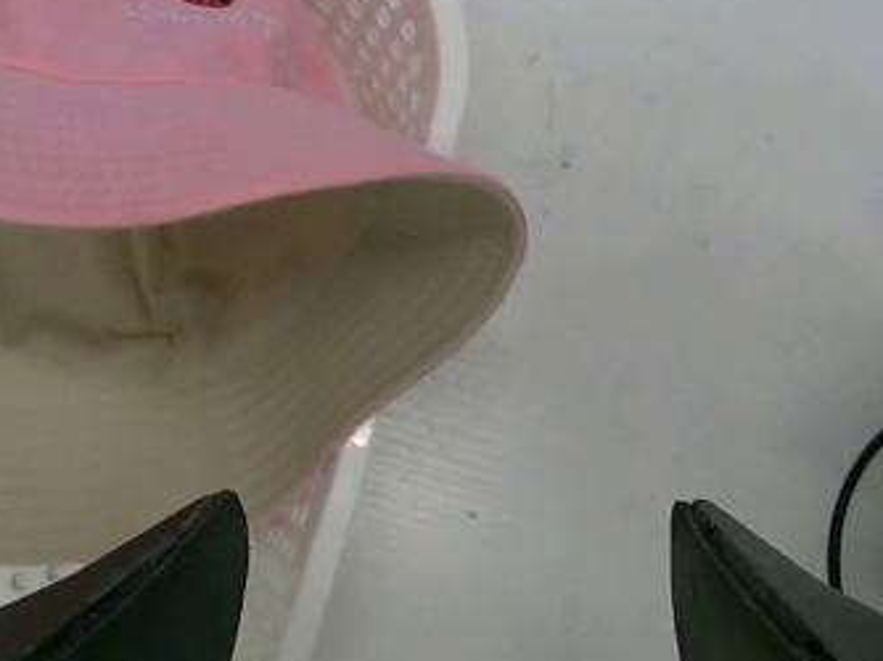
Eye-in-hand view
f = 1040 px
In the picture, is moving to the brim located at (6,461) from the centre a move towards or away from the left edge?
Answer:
Towards.
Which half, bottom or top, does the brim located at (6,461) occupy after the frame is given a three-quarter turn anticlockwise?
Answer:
Top.
